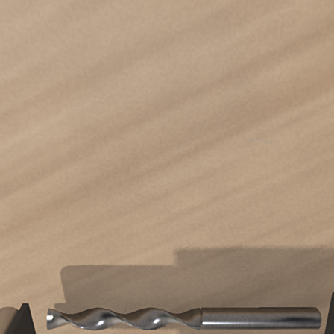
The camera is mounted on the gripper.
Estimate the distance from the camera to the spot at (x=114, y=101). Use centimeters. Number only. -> 7.9
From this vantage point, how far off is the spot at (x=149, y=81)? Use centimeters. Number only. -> 7.7
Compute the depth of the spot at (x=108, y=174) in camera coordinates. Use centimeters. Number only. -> 8.6
